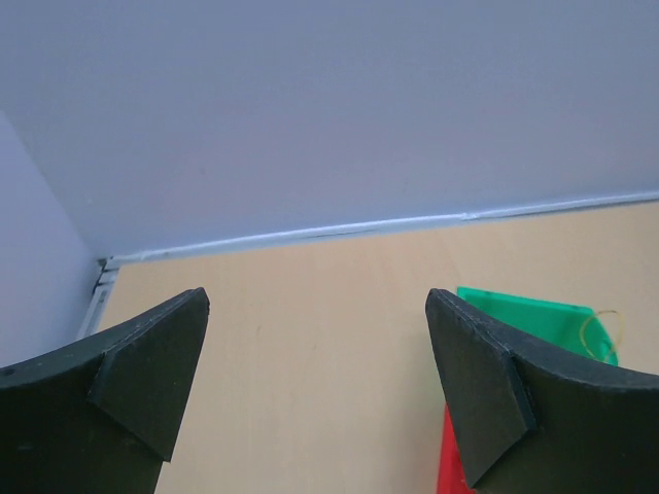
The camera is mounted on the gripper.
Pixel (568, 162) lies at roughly 64 centimeters from the camera.
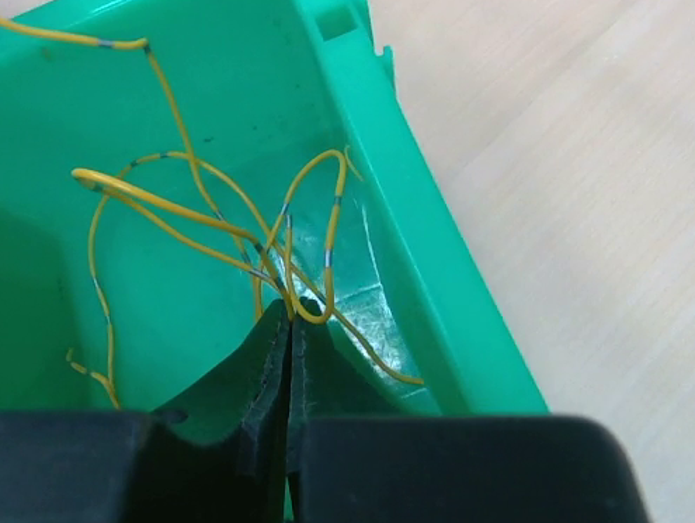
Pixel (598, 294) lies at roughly 16 centimeters from the camera.
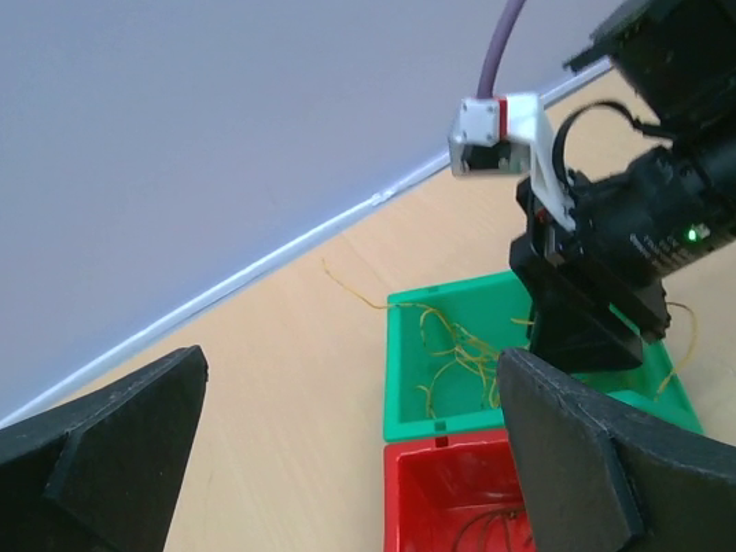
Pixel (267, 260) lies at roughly 61 centimeters from the camera.
